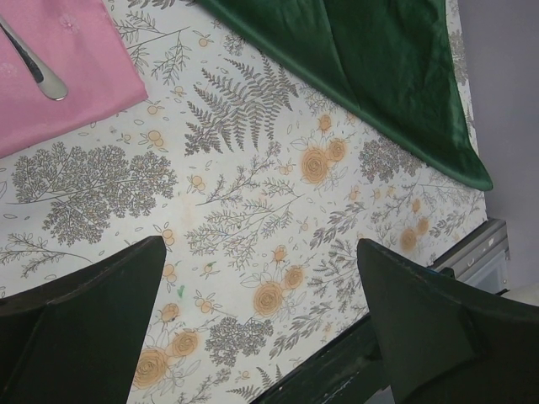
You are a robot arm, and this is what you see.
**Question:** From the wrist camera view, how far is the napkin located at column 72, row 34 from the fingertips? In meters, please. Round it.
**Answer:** Approximately 0.25 metres

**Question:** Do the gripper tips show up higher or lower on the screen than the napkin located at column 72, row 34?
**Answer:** Lower

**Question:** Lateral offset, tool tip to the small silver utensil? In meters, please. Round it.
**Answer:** Left 0.17 metres

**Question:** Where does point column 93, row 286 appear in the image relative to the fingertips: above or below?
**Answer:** Below

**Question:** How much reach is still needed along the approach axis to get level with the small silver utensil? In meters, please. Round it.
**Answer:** Approximately 0.16 metres

